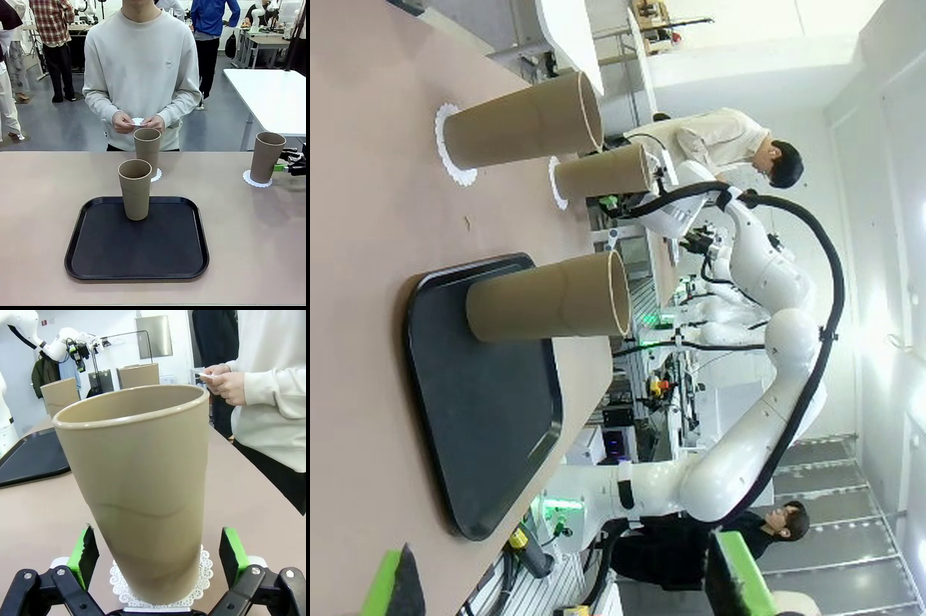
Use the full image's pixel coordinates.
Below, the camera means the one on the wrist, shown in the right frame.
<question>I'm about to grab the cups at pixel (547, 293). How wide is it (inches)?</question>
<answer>About 3 in.</answer>
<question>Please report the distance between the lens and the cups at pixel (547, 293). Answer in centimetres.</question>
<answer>About 51 cm.</answer>
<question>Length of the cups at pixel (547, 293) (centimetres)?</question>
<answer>About 17 cm.</answer>
